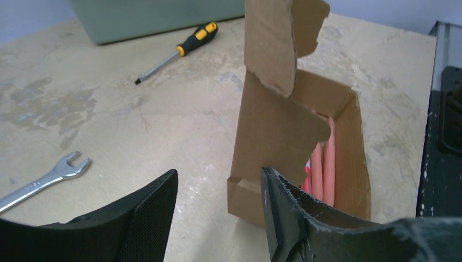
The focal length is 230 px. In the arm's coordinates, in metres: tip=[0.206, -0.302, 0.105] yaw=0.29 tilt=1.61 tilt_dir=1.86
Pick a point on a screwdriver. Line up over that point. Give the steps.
Screwdriver: at (180, 50)
Where the gripper would land: (227, 230)
Gap right in the picture ~ -0.087 m
Gap up in the picture ~ 0.297 m
Picture right, in the arm's axes = (cos(yaw), sin(yaw)) = (cos(0.29), sin(0.29)) = (0.958, 0.286)
Picture up, in the arm's axes = (-sin(yaw), cos(yaw)) = (-0.286, 0.958)
Move = gap right * picture right + gap up * picture up = -0.087 * (0.958, 0.286) + 0.297 * (-0.286, 0.958) = (-0.168, 0.260) m
New position = tip + move = (0.206, -0.302) + (-0.168, 0.260) = (0.038, -0.042) m
Length of the move = sqrt((-0.168)**2 + 0.260**2) = 0.310 m
Lined up before the move (within 0.02 m)? 0.310 >= 0.02, so no
